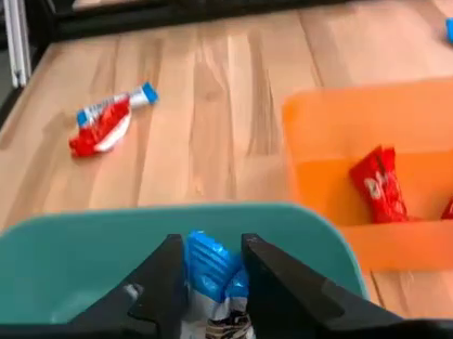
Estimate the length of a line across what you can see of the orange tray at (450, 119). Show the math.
Actual size ≈ 13.5 cm
Opposite edges: (408, 83), (417, 268)
Apparent size = √((417 - 408)² + (268 - 83)²) = 185 px
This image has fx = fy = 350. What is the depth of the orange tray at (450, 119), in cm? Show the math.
Depth = focal length × actual size / apparent size = 350 × 13.5 / 185 = 25.5 cm
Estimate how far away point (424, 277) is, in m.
0.230
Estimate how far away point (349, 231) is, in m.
0.189
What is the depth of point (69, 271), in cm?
24.0
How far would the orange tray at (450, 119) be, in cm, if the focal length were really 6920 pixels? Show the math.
Depth = focal length × actual size / apparent size = 6920 × 13.5 / 185 = 505.0 cm
